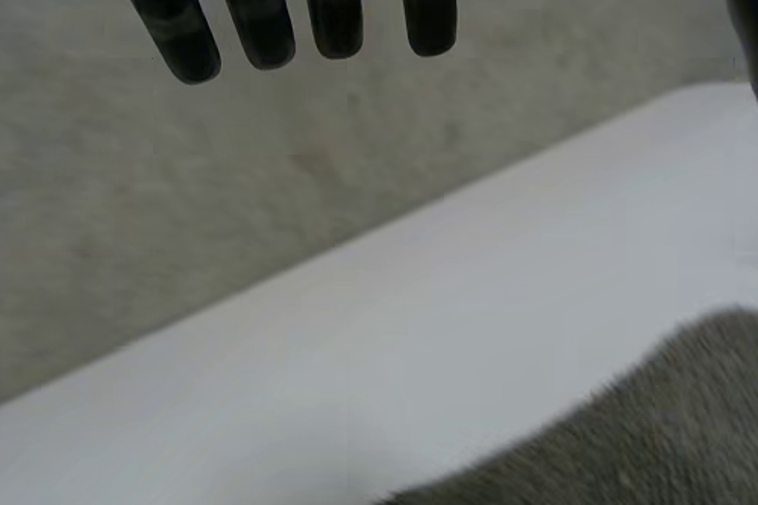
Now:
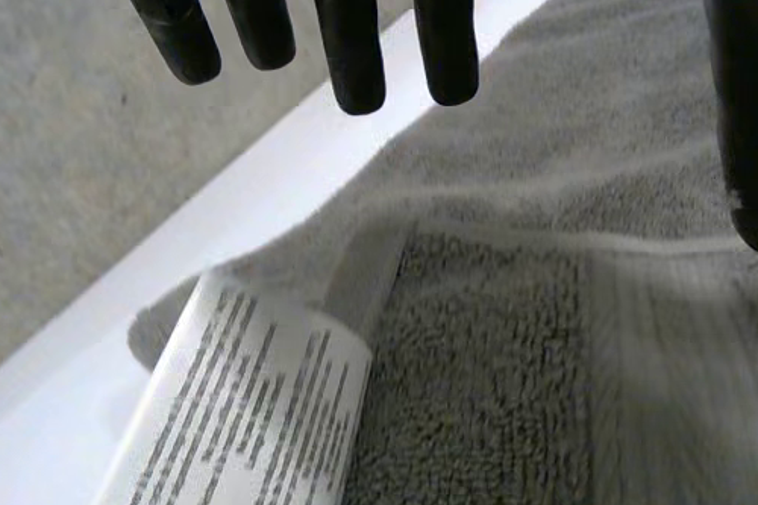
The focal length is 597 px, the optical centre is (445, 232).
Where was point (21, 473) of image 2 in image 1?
out of view
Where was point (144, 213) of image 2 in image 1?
[62, 357]
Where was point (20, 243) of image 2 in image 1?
out of view
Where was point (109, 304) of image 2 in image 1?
out of view
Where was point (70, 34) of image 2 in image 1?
[57, 190]
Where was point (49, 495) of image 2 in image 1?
out of view
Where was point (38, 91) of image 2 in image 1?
[7, 232]
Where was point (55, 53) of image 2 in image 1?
[36, 203]
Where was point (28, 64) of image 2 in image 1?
[7, 207]
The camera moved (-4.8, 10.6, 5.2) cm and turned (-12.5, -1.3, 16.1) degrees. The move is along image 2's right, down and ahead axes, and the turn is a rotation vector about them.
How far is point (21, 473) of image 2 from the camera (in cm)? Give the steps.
In image 1: out of view, so can't triangulate
Estimated depth ≈ 31.0 cm
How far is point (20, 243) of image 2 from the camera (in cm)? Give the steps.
In image 1: out of view, so can't triangulate
Estimated depth ≈ 48.8 cm
